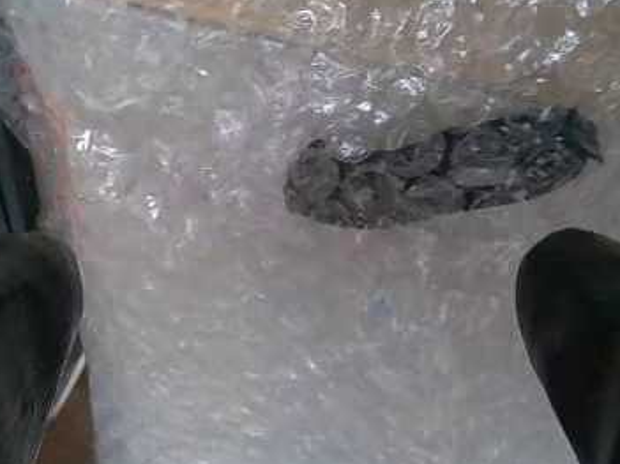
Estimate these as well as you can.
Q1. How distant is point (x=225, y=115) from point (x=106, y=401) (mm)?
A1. 135 mm

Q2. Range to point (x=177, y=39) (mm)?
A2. 147 mm

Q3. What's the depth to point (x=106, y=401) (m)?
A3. 0.245 m

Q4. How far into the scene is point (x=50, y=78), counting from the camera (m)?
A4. 0.165 m

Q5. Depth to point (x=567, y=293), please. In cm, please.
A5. 9.4 cm

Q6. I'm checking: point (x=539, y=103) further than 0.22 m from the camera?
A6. no

